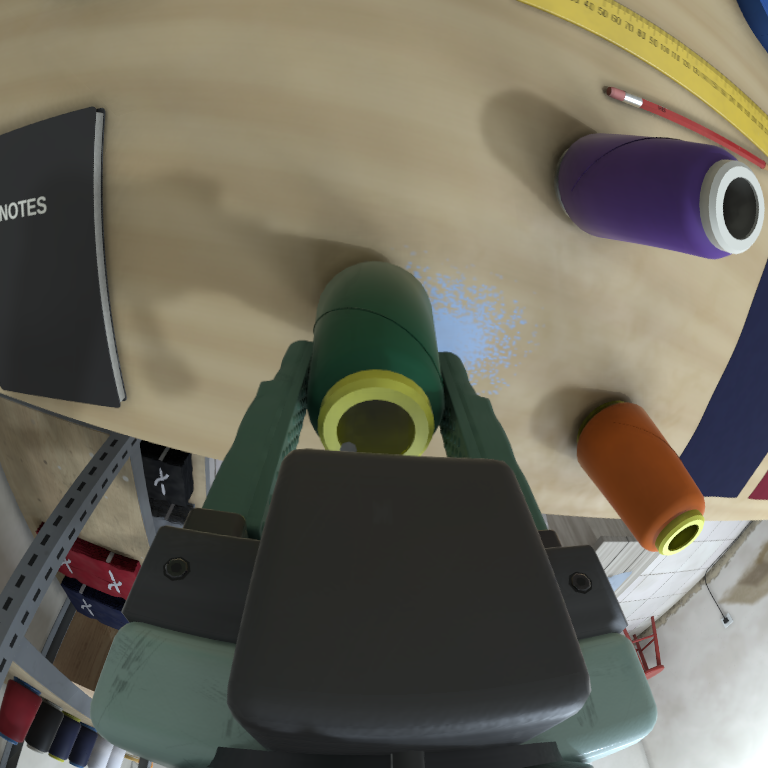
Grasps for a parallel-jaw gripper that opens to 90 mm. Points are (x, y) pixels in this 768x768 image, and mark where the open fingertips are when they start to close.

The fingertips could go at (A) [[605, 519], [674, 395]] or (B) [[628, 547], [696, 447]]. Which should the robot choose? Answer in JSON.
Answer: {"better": "B", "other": "misses"}

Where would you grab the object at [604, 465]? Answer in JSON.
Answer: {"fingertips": [[613, 534], [700, 462]]}

